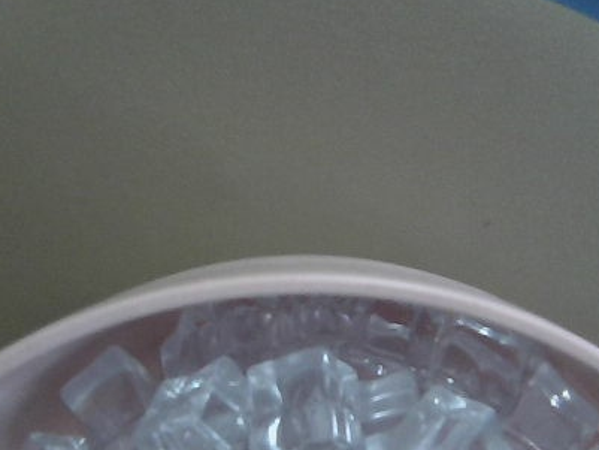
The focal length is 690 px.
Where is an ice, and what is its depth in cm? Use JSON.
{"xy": [305, 425], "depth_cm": 16.9}
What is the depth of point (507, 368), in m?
0.170
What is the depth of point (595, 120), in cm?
20.5
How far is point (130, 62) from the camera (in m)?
0.200
